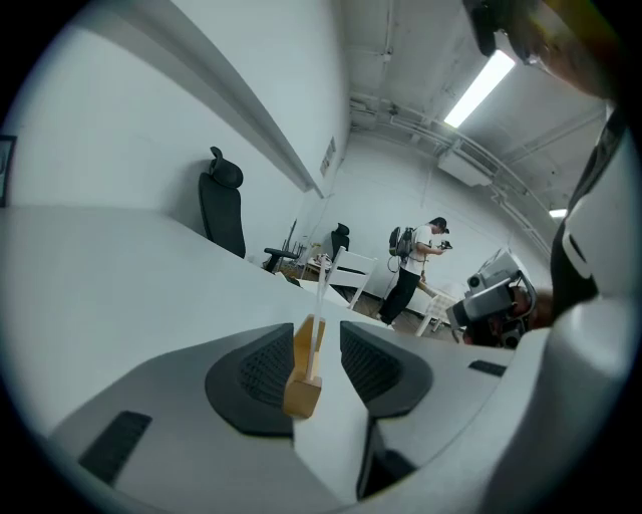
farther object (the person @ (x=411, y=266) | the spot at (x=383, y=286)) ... the spot at (x=383, y=286)
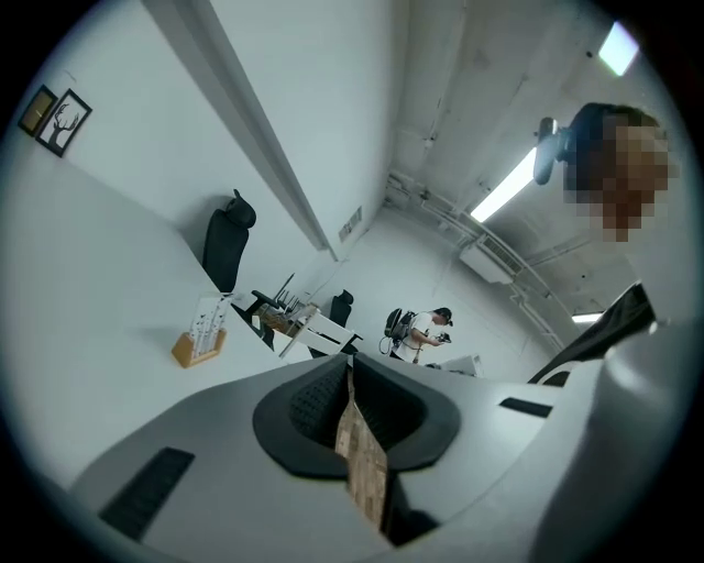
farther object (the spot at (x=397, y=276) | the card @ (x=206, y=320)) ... the spot at (x=397, y=276)
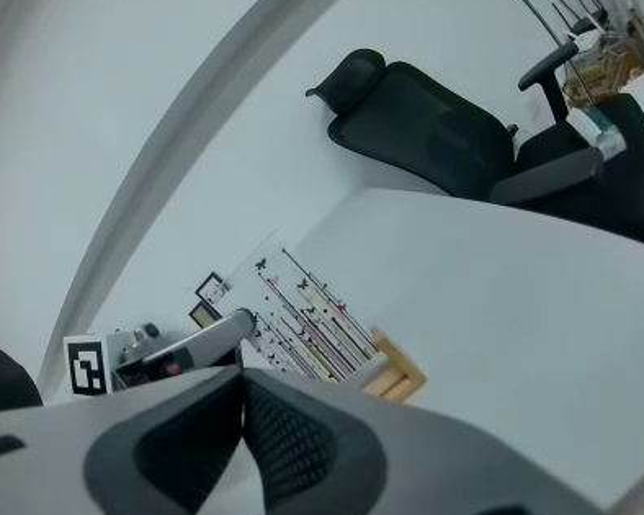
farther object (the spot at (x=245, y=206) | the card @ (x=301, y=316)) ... the spot at (x=245, y=206)
